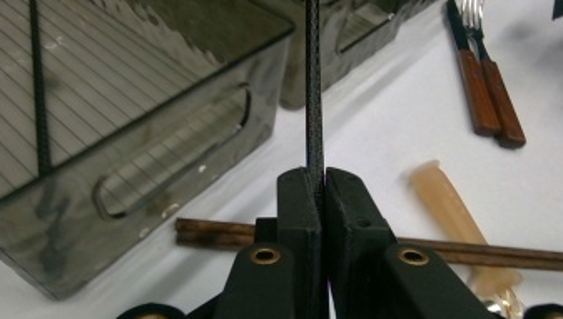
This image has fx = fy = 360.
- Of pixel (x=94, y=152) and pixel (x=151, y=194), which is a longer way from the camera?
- pixel (x=151, y=194)
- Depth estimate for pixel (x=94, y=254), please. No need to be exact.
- 151 mm
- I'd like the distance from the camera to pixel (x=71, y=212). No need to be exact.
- 125 mm
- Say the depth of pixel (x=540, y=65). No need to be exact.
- 338 mm
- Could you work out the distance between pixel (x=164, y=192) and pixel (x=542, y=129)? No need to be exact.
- 283 mm
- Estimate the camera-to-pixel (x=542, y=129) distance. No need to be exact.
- 279 mm
